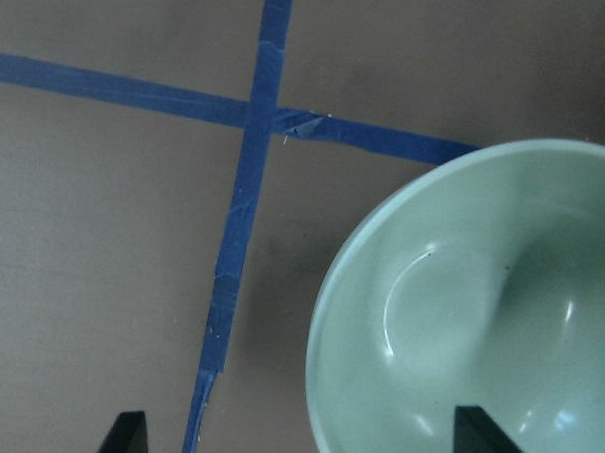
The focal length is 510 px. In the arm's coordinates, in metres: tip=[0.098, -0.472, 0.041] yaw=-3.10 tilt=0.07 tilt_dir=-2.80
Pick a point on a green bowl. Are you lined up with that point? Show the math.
Green bowl: at (461, 297)
Where the gripper would land: (281, 368)
Offset right in the picture ~ 0.071 m
Offset up in the picture ~ 0.028 m
Picture right, in the arm's axes = (cos(yaw), sin(yaw)) = (cos(-3.10), sin(-3.10)) = (-0.999, -0.042)
Picture up, in the arm's axes = (-sin(yaw), cos(yaw)) = (0.042, -0.999)
Move = offset right * picture right + offset up * picture up = 0.071 * (-0.999, -0.042) + 0.028 * (0.042, -0.999) = (-0.070, -0.031) m
Goal = tip + move = (0.098, -0.472) + (-0.070, -0.031) = (0.028, -0.503) m
Length of the move = sqrt((-0.070)**2 + (-0.031)**2) = 0.077 m
Lined up (within 0.02 m)? 0.077 >= 0.02, so no
